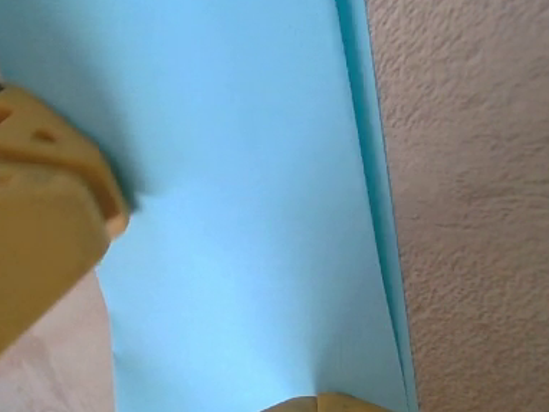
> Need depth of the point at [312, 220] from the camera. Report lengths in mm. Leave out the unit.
72
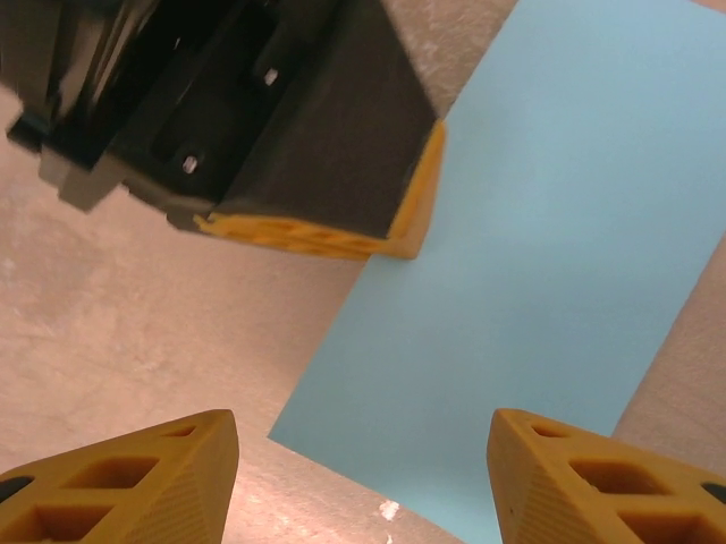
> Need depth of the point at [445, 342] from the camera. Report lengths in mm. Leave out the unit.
156
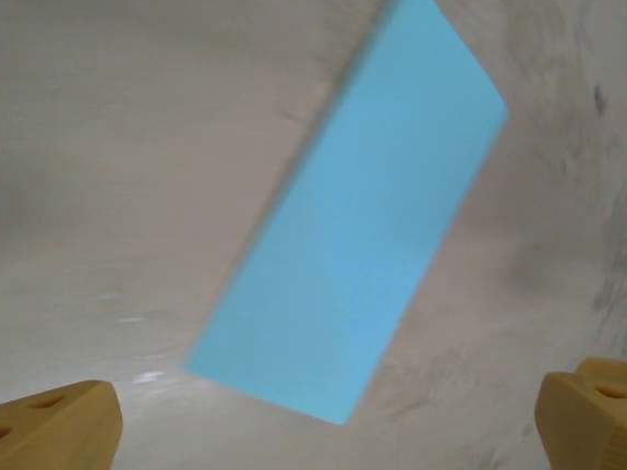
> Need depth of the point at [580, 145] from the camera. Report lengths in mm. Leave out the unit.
347
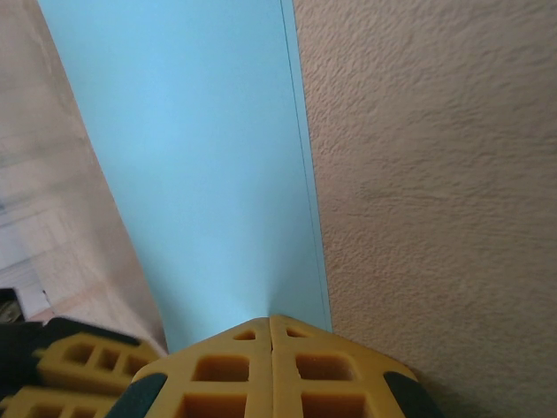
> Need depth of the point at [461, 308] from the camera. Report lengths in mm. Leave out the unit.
51
